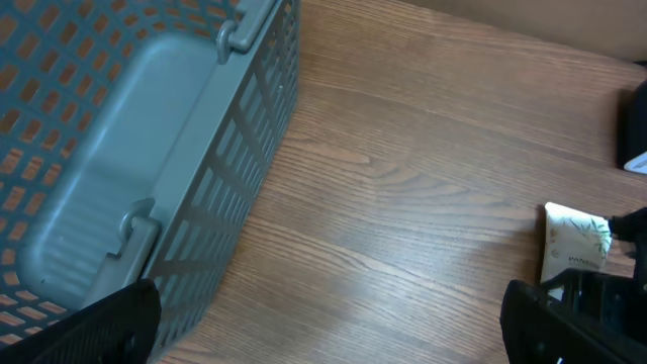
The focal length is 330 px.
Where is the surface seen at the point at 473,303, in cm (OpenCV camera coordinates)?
(17.7, 14.4, 38.9)

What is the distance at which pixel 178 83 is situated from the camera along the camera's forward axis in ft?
1.47

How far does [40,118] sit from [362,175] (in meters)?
0.37

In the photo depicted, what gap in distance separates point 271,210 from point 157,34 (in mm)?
289

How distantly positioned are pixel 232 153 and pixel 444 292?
0.31 metres

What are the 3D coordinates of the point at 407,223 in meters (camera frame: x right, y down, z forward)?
(0.104, 0.052, 0.413)

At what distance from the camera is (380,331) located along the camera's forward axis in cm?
38.3

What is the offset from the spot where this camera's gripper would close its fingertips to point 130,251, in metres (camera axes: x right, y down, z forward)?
(-0.077, -0.006, 0.036)

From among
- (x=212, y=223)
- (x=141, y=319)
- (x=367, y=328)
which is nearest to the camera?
(x=141, y=319)

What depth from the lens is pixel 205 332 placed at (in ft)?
1.26

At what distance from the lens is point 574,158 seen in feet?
1.42

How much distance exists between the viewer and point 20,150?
13.59 inches

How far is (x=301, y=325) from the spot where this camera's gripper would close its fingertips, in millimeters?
321

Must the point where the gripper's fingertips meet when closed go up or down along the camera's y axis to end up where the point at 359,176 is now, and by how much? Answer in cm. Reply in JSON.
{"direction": "up", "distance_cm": 4.2}

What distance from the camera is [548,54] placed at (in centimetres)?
47.2

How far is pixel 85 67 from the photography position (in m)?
0.39

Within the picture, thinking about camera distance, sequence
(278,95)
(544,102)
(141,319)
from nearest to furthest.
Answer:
(141,319) < (278,95) < (544,102)

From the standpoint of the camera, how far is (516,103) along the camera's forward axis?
0.45 m

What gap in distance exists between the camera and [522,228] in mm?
410

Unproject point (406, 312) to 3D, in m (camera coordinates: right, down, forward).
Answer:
(0.097, 0.154, 0.387)

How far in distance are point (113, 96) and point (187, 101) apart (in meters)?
0.10

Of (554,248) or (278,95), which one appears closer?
(278,95)

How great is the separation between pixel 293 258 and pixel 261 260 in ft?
0.13

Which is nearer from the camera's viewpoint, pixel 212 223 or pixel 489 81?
pixel 212 223

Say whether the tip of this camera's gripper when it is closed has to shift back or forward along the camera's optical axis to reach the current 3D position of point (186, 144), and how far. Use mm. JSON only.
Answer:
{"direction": "forward", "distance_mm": 41}

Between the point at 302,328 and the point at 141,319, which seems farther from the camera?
the point at 302,328

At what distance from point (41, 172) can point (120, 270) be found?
1.149 feet
